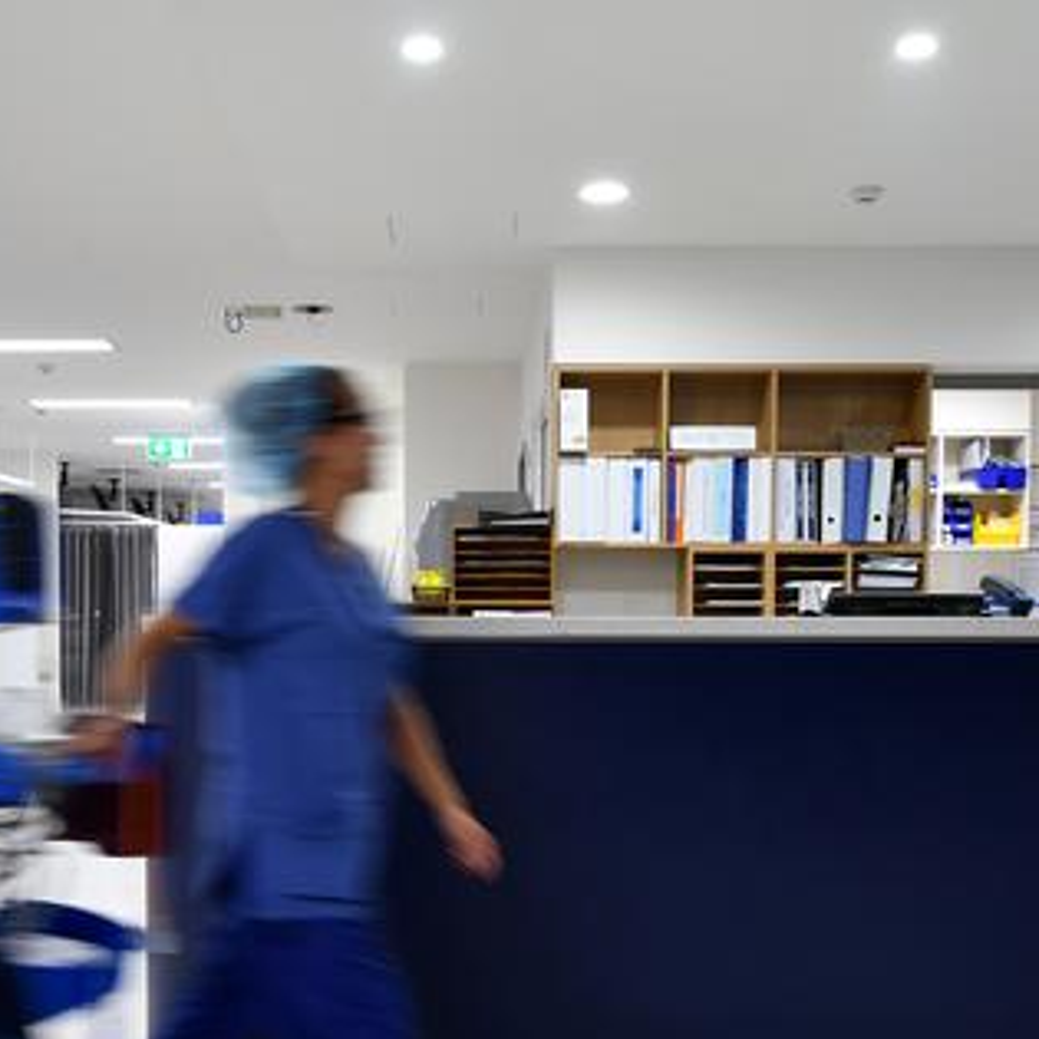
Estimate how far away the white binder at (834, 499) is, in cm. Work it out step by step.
Edge pixels: (833, 456), (831, 542)
True size ~ 40.1 cm
Size in the image = sqrt((833 - 831)**2 + (542 - 456)**2) = 86 px
Focal length ~ 1290 px
Distance from the camera = focal length * true size / size in the image = 1290 * 40.1 / 86 = 601.5 cm
